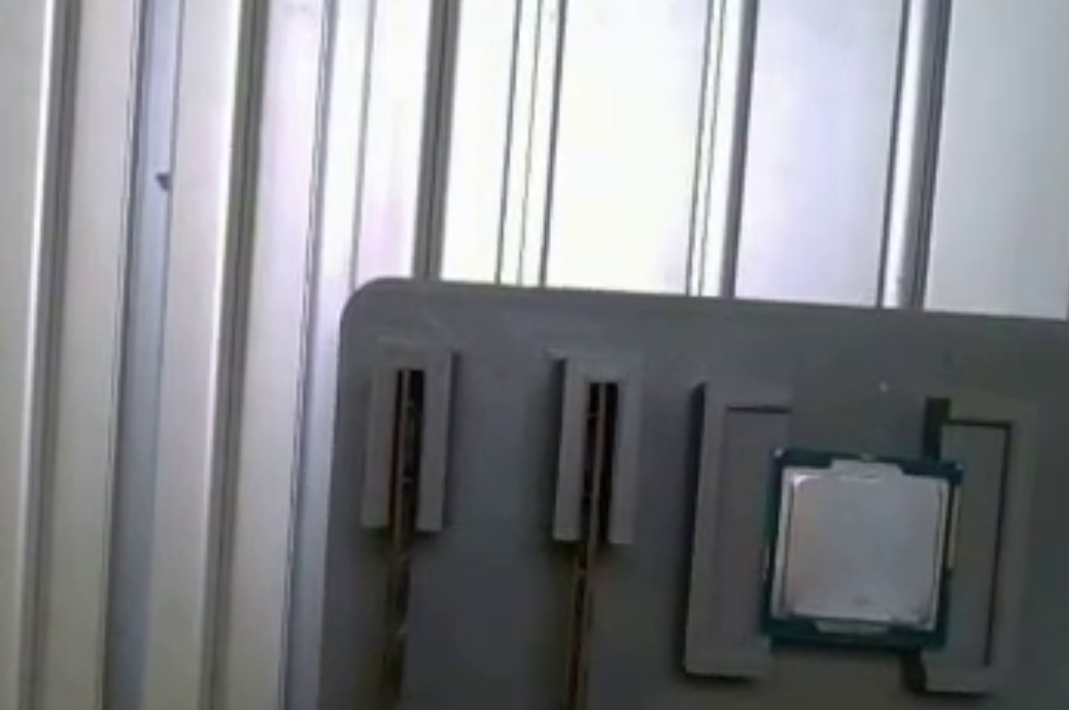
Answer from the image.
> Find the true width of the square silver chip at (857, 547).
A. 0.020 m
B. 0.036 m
B.
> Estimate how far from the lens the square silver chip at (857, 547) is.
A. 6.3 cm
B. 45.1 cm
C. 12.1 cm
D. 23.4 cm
D.
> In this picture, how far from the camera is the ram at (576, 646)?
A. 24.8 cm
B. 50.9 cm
A.
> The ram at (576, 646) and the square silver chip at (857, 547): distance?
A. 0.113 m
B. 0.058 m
B.
